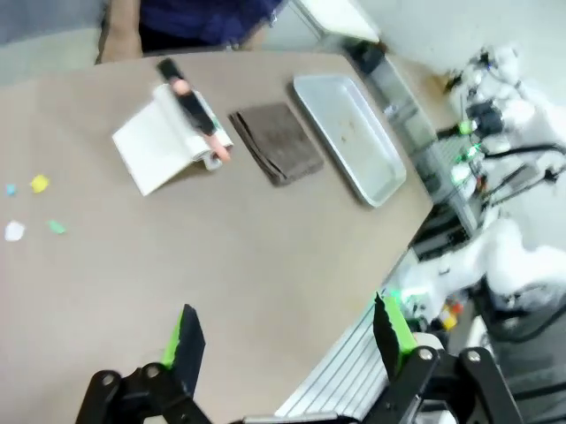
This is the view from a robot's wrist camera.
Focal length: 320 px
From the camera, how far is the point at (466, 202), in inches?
73.7
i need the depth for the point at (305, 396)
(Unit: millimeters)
605
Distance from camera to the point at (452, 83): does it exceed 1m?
Yes.
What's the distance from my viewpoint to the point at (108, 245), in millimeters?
345
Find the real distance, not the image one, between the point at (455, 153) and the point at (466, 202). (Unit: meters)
0.531
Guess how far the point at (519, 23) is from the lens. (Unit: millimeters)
2308
